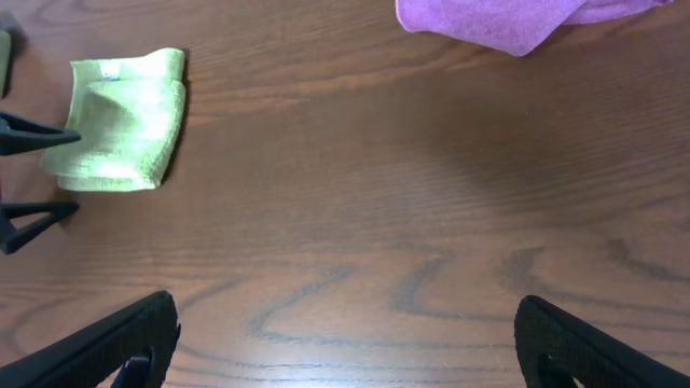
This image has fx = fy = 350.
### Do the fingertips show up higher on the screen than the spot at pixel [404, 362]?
yes

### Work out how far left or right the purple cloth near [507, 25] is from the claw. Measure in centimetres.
right by 13.7 cm

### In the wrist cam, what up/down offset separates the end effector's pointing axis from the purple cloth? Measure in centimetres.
up by 7.8 cm

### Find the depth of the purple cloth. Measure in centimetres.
29.1 cm

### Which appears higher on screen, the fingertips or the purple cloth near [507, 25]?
the purple cloth near [507, 25]

